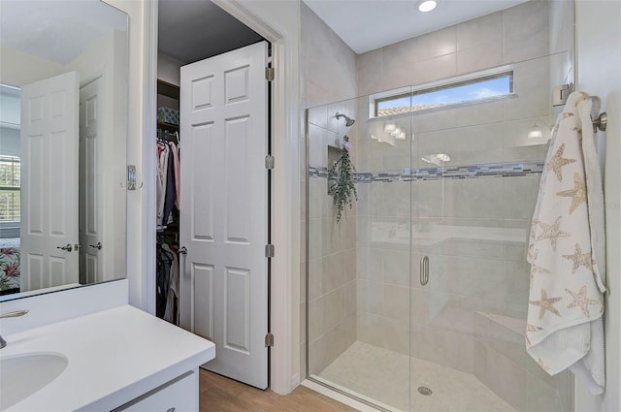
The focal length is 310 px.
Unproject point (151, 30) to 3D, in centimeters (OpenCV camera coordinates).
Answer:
(-68, -75, 132)

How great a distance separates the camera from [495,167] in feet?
6.76

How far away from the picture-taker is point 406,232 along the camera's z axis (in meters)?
2.36

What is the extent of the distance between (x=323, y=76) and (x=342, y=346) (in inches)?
84.4

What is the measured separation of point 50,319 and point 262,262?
111 cm

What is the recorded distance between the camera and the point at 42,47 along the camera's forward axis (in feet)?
3.59

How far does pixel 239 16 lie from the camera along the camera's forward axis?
1.73m

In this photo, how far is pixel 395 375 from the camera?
2.17m

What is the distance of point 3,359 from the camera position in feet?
2.79

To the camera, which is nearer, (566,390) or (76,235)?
(76,235)

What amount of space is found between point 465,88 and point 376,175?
926mm

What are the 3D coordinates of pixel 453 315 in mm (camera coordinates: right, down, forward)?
(1032, 791, 2227)

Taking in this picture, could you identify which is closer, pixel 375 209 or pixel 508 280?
pixel 508 280

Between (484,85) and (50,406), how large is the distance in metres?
2.81

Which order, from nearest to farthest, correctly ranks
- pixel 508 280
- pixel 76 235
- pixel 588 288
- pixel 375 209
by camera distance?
pixel 588 288
pixel 76 235
pixel 508 280
pixel 375 209

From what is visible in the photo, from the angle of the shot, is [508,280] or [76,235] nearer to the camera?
[76,235]

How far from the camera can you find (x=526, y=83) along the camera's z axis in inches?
74.9

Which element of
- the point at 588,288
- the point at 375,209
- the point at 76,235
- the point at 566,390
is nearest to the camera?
the point at 588,288

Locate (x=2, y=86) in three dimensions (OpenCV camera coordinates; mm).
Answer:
(-990, -383, 992)

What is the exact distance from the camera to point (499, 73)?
2.25 meters

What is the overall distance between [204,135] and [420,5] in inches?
70.3

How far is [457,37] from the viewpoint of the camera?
2.44 meters

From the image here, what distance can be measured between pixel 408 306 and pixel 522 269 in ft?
2.72
